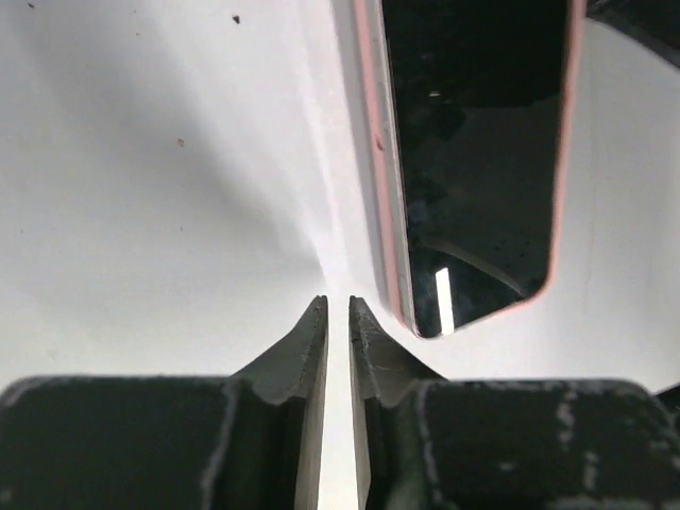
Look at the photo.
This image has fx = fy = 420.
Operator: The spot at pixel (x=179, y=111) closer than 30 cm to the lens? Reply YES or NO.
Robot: YES
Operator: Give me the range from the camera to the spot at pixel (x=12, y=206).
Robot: approximately 13.3 cm
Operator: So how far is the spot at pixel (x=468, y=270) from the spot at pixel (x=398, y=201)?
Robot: approximately 4.7 cm
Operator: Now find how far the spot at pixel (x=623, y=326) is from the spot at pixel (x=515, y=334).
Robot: approximately 7.1 cm
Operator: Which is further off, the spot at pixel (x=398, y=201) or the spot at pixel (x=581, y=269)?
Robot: the spot at pixel (x=581, y=269)
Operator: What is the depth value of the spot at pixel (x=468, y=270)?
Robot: approximately 18.3 cm
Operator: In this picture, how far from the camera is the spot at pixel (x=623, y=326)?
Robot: approximately 23.3 cm
